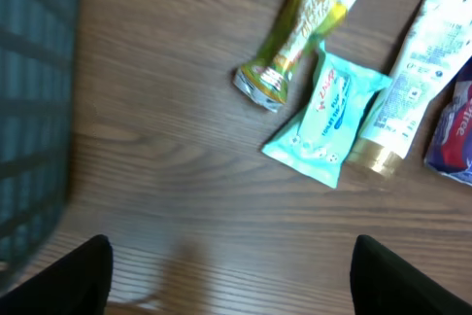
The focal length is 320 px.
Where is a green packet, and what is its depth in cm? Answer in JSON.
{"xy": [310, 145], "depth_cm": 30.6}
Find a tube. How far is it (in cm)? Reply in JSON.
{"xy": [461, 14], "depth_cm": 31.4}
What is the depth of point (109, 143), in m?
0.319
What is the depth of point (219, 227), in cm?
33.5
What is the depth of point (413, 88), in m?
0.295
